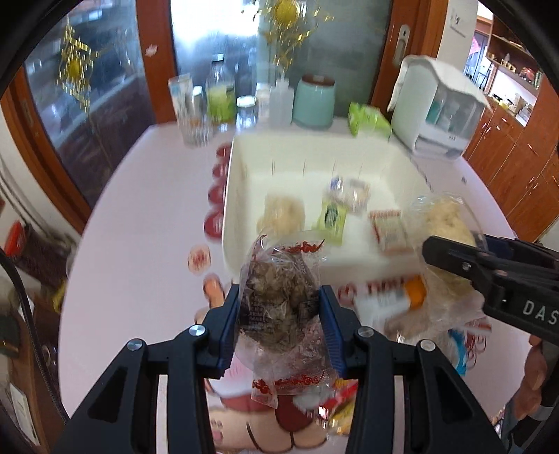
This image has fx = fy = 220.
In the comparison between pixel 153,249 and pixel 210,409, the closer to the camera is pixel 210,409.
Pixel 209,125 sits 47 centimetres from the camera.
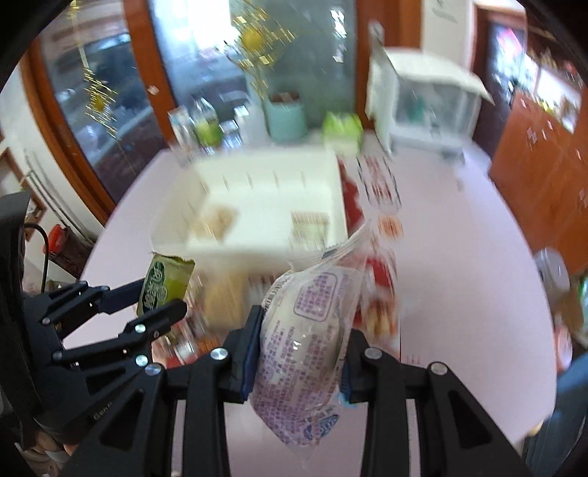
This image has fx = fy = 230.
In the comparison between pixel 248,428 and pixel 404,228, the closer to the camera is pixel 248,428.
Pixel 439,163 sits 51 centimetres from the camera.
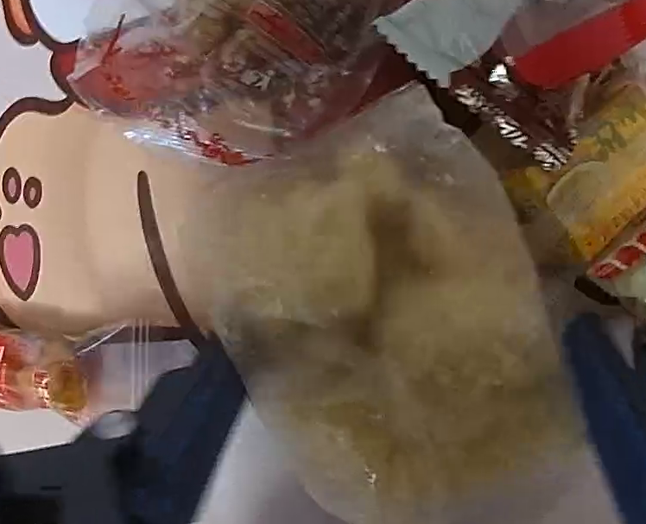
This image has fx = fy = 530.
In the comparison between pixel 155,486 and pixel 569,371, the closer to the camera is pixel 155,486.
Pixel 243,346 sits 10 centimetres from the camera.
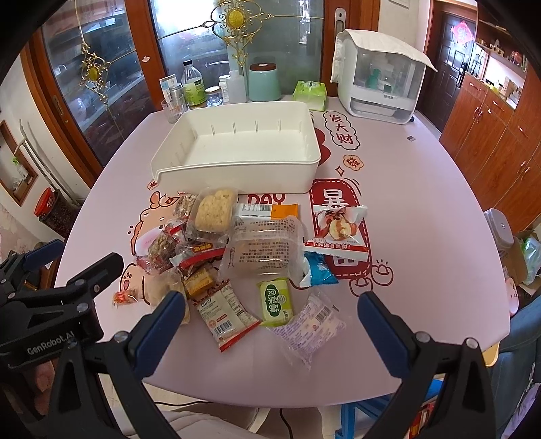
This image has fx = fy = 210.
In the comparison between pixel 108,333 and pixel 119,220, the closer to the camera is pixel 108,333.
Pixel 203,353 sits 25 centimetres from the camera.
